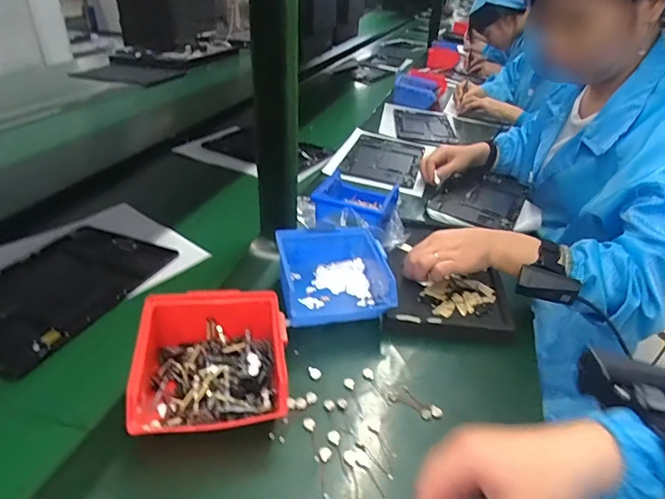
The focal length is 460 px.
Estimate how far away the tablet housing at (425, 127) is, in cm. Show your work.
Opposite edges: (394, 123), (454, 132)
Physical size ≈ 16.1 cm
Size in pixels = √((454 − 394)² + (132 − 123)²) = 61 px
Distance from the camera = focal length × physical size ÷ size in pixels = 460 × 16.1 ÷ 61 = 121.4 cm
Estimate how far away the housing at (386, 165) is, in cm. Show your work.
Opposite edges: (341, 160), (418, 177)
Physical size ≈ 16.8 cm
Size in pixels = √((418 − 341)² + (177 − 160)²) = 79 px
Distance from the camera = focal length × physical size ÷ size in pixels = 460 × 16.8 ÷ 79 = 97.8 cm
